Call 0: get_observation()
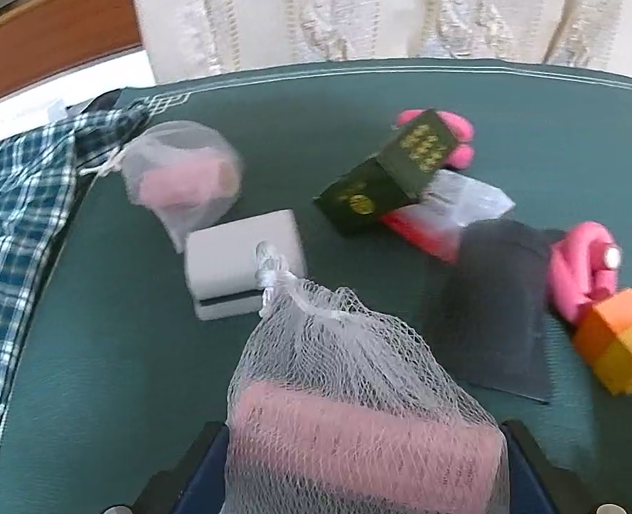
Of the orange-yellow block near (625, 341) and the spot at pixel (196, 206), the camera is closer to the orange-yellow block near (625, 341).
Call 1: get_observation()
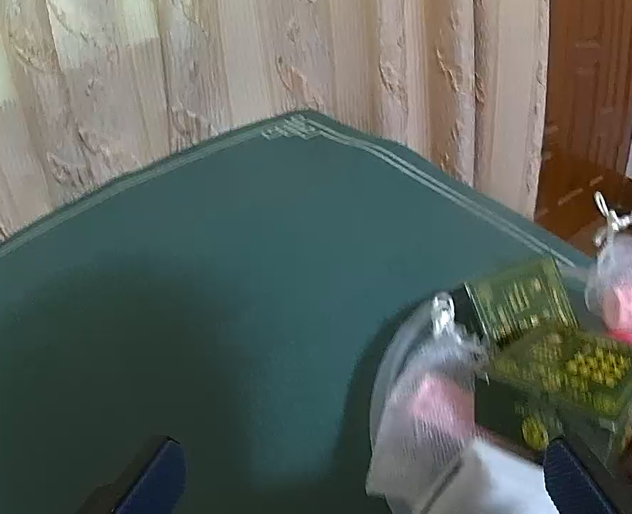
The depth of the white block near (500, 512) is 12.5cm.
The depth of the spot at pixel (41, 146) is 49.4cm.
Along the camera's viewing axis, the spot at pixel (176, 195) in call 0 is 26.8cm out.
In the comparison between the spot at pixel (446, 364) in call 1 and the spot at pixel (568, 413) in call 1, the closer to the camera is the spot at pixel (568, 413) in call 1.
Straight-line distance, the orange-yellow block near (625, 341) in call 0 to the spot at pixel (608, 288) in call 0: 5.1cm.
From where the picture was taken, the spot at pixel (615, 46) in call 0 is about 47.2cm away.
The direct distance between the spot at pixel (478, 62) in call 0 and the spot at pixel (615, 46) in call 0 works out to 22.4cm.
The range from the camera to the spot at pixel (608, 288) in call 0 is 20.6cm.
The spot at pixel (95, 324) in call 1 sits 33.8cm from the camera.
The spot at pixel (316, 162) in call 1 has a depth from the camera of 50.8cm.
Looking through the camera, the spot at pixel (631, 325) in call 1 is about 19.7cm away.
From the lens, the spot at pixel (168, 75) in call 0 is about 51.2cm away.
